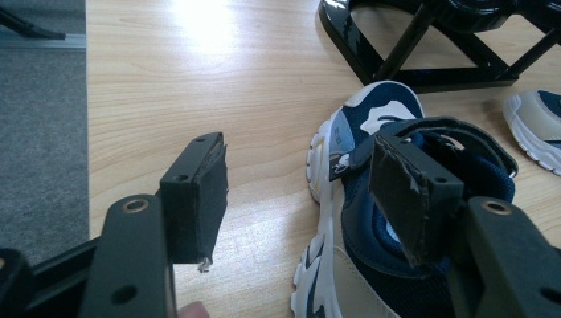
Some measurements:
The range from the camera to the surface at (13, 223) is 72.4cm.
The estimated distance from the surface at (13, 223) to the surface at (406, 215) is 97.0cm.
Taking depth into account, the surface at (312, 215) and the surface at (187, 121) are 11.8cm apart.
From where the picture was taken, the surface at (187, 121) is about 22.1cm away.
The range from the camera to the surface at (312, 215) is 20.4cm.
